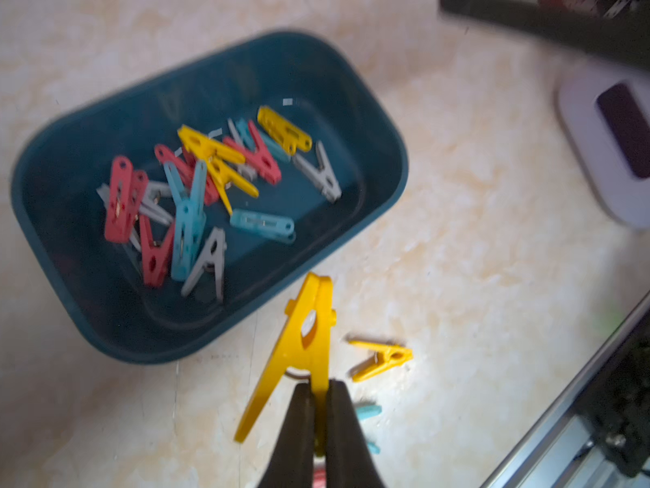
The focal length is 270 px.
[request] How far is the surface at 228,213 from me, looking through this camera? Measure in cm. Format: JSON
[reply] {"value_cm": 23.7}
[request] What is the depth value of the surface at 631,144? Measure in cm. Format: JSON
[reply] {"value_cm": 32.4}
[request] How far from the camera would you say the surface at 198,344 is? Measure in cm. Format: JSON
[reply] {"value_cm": 15.5}
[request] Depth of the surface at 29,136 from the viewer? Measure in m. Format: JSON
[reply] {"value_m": 0.222}
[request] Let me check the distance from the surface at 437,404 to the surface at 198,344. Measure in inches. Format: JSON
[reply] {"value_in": 8.2}
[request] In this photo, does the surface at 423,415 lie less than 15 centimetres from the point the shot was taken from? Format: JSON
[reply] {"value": false}
